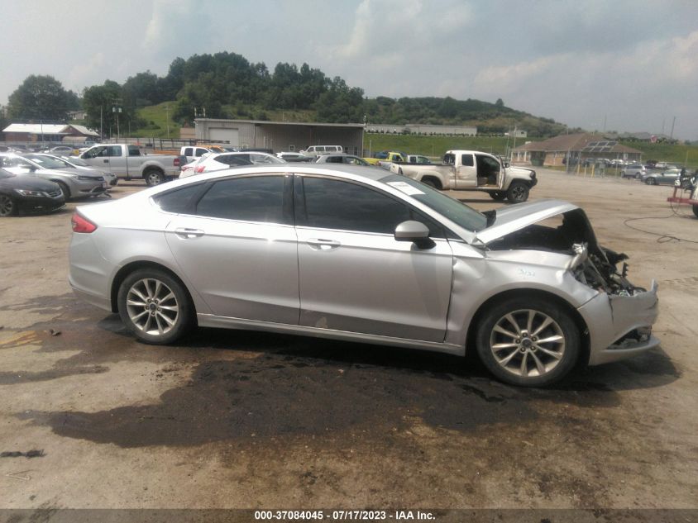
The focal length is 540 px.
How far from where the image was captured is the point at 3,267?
801 cm

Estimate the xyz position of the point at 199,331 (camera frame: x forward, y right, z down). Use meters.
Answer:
(5.32, -1.48, 0.70)

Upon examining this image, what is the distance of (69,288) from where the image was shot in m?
6.81

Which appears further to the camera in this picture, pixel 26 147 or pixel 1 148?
pixel 26 147

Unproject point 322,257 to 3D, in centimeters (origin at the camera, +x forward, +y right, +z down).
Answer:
(427, -21, -3)

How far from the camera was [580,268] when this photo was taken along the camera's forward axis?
4119 millimetres

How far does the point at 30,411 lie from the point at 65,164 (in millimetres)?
17197

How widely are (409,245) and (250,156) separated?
1796 centimetres

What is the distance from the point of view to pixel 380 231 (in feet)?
13.9

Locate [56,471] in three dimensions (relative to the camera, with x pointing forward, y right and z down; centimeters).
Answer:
(305, -166, 119)

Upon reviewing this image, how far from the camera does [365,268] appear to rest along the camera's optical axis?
4.18 metres

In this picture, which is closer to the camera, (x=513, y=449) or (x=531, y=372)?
(x=513, y=449)

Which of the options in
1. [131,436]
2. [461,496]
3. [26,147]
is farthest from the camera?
[26,147]

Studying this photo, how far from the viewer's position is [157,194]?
16.3 feet

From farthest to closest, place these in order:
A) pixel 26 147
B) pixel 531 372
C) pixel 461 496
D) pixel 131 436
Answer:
pixel 26 147
pixel 531 372
pixel 131 436
pixel 461 496

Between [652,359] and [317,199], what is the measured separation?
3316 millimetres

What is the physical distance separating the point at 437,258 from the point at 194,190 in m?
2.29

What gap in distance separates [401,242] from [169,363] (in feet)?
7.19

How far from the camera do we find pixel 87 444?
10.9 feet

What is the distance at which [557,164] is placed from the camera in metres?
76.8

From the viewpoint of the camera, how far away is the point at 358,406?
3801 mm

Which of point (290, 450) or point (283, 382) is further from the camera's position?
point (283, 382)

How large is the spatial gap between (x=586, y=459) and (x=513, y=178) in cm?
1798
